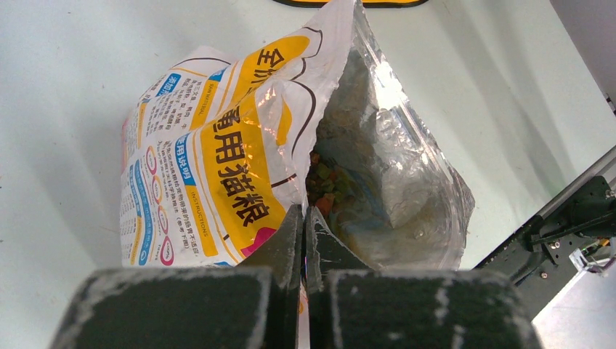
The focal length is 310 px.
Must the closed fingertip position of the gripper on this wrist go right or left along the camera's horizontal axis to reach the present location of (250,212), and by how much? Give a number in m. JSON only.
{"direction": "left", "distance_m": 0.030}

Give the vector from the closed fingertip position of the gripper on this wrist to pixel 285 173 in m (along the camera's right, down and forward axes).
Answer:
(-0.010, -0.019, 0.002)

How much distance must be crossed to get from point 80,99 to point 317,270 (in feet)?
1.385

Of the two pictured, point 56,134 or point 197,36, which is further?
point 197,36

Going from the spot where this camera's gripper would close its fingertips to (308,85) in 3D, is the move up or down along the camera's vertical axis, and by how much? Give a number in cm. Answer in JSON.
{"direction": "up", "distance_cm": 6.5}

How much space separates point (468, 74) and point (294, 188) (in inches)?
20.36

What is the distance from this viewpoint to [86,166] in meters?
0.365

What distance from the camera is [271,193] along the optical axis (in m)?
0.159

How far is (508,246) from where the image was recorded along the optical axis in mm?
509

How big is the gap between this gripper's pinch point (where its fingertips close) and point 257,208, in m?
0.031

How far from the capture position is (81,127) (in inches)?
14.55

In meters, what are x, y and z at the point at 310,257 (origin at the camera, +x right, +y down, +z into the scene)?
(0.000, 0.023, 0.086)

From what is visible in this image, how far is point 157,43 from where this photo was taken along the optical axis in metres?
0.407

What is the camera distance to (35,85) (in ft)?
1.193

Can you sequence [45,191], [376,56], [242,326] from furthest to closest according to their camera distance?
1. [45,191]
2. [376,56]
3. [242,326]

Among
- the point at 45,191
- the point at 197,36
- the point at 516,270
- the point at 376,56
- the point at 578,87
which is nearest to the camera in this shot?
the point at 376,56

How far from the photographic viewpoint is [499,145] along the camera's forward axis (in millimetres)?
535

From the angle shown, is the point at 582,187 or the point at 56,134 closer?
the point at 56,134

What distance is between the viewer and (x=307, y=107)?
15.6 cm

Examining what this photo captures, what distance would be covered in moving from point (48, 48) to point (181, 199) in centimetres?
33.0

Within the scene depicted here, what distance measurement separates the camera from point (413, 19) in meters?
0.525

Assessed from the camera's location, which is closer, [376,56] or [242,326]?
[242,326]

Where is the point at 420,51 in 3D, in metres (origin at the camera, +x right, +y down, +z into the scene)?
(0.185, -0.206, 0.519)

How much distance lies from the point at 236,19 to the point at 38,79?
0.833 ft

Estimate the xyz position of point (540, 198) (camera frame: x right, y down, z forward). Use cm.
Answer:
(40.4, 4.0, 54.3)

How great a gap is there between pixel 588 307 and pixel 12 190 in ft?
2.817

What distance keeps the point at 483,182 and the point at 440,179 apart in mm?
345
